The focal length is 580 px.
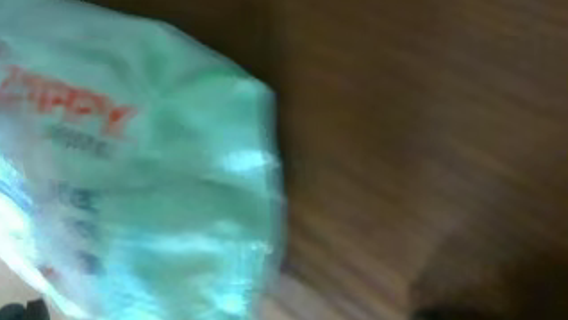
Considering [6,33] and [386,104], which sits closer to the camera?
[386,104]

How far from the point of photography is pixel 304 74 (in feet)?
0.32

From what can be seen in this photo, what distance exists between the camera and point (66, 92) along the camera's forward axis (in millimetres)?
106

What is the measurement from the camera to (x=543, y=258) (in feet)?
0.27

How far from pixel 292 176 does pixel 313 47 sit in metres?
0.03

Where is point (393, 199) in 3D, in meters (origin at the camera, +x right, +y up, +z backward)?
(0.017, -0.006, -0.096)

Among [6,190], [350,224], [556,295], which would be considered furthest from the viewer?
[6,190]

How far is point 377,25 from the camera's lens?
0.09 m

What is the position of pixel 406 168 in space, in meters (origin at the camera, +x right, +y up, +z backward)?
(0.018, -0.001, -0.092)

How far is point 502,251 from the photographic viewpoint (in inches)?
3.40

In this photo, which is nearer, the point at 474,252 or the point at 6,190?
the point at 474,252

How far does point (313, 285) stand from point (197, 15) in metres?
0.06

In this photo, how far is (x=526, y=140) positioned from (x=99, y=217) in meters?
0.07

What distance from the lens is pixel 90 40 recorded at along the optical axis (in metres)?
0.11

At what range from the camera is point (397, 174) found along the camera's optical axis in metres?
0.09

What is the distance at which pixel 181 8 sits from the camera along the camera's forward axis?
0.368 ft

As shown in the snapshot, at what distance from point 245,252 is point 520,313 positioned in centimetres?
4.1

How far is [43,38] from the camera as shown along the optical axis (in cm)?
11.4

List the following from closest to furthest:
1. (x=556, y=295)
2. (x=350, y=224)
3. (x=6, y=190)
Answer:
(x=556, y=295) < (x=350, y=224) < (x=6, y=190)

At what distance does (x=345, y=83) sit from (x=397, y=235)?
0.086 ft

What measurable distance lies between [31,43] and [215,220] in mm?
57

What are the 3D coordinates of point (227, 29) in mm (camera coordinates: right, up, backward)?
(-11, 24, -106)

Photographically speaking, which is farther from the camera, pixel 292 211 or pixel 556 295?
pixel 292 211
